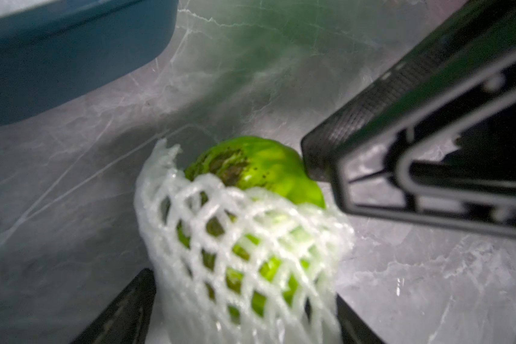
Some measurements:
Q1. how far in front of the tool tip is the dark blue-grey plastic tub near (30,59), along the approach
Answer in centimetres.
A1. The dark blue-grey plastic tub near (30,59) is 1.9 centimetres ahead.

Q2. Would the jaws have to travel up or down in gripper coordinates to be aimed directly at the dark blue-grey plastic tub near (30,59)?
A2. In the gripper's frame, pointing straight at the dark blue-grey plastic tub near (30,59) requires the gripper to move up.

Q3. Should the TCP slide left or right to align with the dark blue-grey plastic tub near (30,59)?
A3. From what I can see, left.

